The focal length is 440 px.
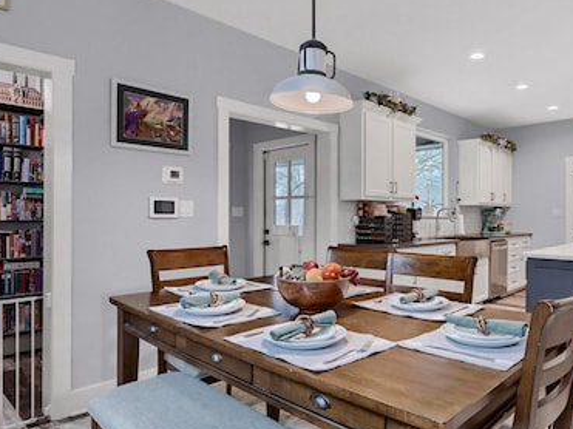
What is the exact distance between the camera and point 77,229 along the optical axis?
2.79 m

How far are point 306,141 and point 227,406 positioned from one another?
354 cm

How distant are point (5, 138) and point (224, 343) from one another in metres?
3.63

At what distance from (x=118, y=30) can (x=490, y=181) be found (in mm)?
5071

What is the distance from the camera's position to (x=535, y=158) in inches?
249

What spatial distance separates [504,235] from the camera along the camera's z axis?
5776 millimetres

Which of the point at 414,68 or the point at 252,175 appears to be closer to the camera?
the point at 414,68

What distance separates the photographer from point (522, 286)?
19.7ft

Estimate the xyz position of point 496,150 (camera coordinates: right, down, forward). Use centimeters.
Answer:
(312, -95, 610)

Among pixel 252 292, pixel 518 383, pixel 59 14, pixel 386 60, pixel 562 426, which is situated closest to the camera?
pixel 518 383

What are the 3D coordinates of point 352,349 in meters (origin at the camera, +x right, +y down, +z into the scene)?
(0.19, 0.39, 1.22)

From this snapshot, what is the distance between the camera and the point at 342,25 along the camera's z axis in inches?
133

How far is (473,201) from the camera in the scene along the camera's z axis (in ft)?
19.1

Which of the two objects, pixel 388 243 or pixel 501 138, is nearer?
pixel 388 243

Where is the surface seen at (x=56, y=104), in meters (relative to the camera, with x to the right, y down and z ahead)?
(-1.29, -0.63, 2.72)

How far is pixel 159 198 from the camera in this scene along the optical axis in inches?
124

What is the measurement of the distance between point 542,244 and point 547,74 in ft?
9.98

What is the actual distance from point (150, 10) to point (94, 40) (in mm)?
464

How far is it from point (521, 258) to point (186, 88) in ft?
17.0

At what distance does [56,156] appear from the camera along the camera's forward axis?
2.71m

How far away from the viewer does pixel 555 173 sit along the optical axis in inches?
238

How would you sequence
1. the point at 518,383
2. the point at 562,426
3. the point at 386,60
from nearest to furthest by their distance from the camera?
the point at 518,383
the point at 562,426
the point at 386,60

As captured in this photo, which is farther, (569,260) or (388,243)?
(388,243)
